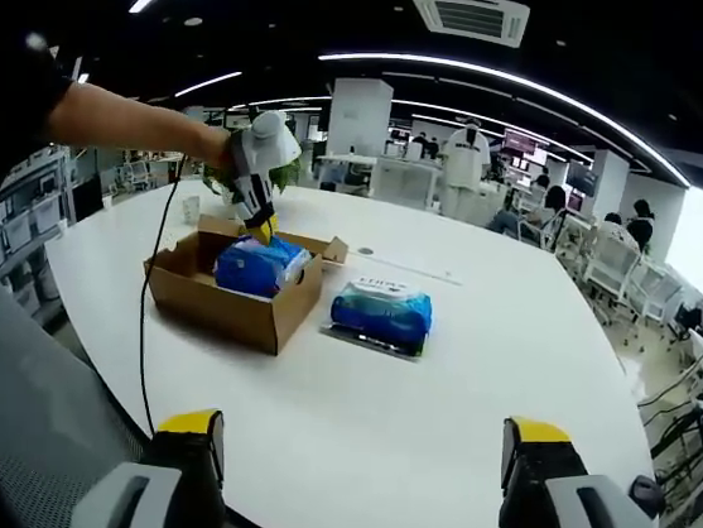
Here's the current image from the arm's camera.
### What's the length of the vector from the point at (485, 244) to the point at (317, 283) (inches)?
~27.1 inches

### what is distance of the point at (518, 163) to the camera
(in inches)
I'd say 107.5 inches.

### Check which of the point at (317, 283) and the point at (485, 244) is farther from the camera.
The point at (485, 244) is farther.

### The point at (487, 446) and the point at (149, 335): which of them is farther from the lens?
It would be the point at (149, 335).

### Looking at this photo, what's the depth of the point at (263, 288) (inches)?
Roughly 14.8 inches.

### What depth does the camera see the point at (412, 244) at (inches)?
Approximately 30.0 inches.

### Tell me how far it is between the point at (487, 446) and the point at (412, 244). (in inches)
approx 23.5 inches

